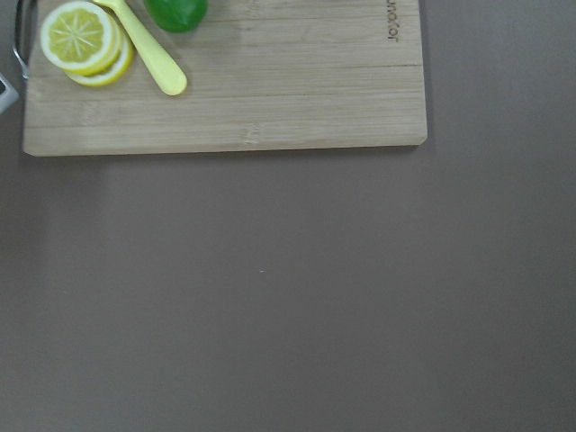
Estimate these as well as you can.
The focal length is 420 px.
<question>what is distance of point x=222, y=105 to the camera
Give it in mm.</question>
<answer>It's roughly 318 mm from the lens.</answer>
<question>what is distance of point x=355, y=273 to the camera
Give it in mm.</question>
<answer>It's roughly 334 mm from the lens.</answer>
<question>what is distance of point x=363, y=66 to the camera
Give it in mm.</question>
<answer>It's roughly 333 mm from the lens.</answer>
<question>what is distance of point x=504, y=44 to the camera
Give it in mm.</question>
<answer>It's roughly 355 mm from the lens.</answer>
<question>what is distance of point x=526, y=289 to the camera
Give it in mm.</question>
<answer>It's roughly 347 mm from the lens.</answer>
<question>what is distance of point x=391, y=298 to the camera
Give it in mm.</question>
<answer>It's roughly 336 mm from the lens.</answer>
